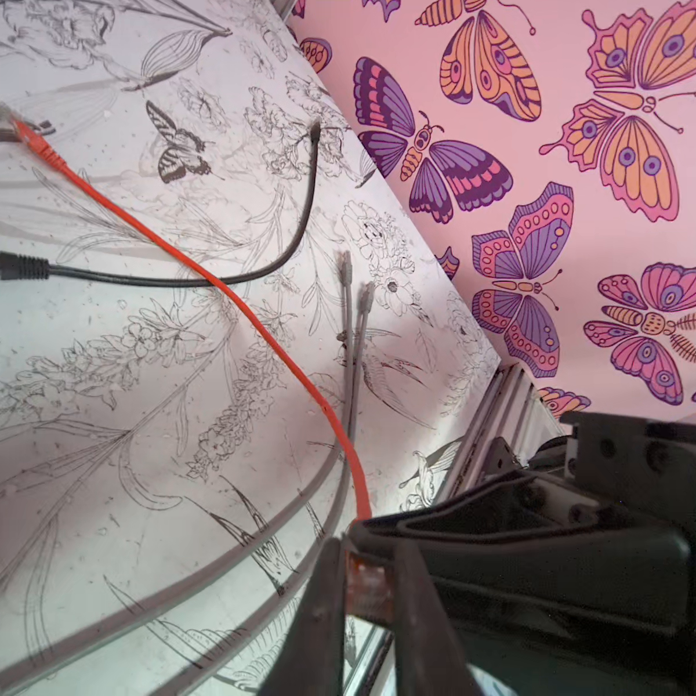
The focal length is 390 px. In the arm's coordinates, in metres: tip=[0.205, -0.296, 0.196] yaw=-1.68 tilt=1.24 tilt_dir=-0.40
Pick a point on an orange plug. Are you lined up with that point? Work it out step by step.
Orange plug: pixel (365, 587)
Where the gripper would land if lowered straight down: (356, 568)
Error right in the image ~ 0.003 m
Error up in the image ~ -0.004 m
Image right, in the arm's axes = (cos(yaw), sin(yaw)) = (cos(-1.68), sin(-1.68)) = (-0.109, -0.994)
Image up, in the arm's axes = (-sin(yaw), cos(yaw)) = (0.994, -0.109)
Move = error right * image right + error up * image up = 0.003 * (-0.109, -0.994) + (-0.004) * (0.994, -0.109) = (-0.004, -0.003) m
New position = tip + move = (0.205, -0.296) + (-0.004, -0.003) = (0.201, -0.299) m
Distance to move = sqrt((-0.004)**2 + (-0.003)**2) = 0.005 m
Lined up (within 0.02 m)? 0.005 < 0.02, so yes
